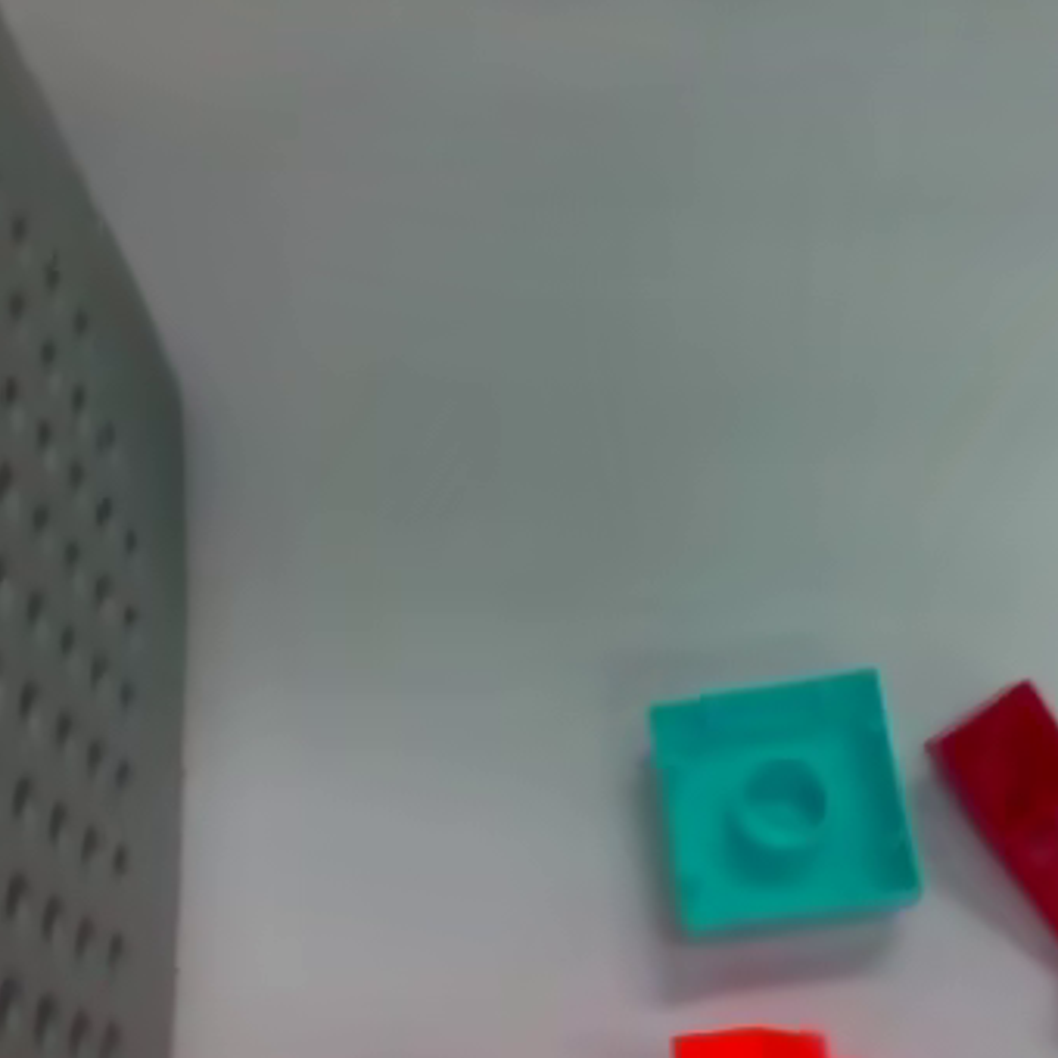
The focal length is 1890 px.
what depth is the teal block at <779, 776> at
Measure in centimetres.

25.3 cm

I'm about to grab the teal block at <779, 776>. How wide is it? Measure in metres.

0.031 m

